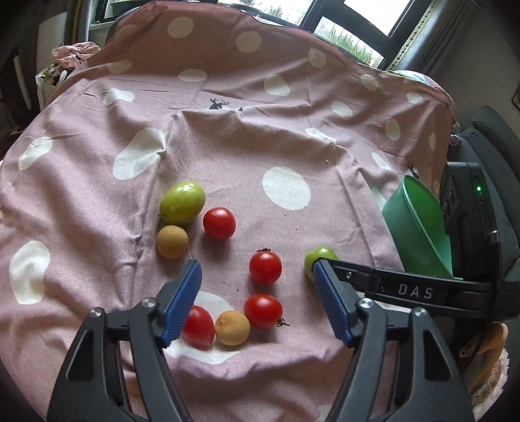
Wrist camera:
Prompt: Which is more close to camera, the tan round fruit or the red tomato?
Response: The tan round fruit.

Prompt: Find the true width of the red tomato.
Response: About 3 cm.

